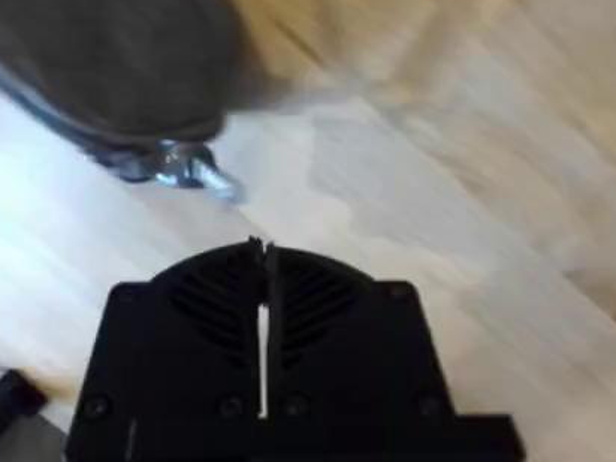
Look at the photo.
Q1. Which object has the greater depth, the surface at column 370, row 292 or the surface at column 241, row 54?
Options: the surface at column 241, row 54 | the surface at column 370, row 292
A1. the surface at column 241, row 54

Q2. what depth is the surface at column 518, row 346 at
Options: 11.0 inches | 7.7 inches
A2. 11.0 inches

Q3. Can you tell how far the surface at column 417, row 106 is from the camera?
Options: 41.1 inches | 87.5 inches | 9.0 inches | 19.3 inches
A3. 9.0 inches

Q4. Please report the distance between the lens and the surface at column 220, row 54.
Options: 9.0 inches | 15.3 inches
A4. 9.0 inches

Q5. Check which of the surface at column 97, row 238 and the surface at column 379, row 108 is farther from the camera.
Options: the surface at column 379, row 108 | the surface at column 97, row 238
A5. the surface at column 97, row 238

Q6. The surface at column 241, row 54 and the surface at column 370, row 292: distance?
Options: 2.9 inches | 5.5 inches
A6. 5.5 inches

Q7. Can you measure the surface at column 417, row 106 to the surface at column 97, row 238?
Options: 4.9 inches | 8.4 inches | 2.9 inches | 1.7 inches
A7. 8.4 inches

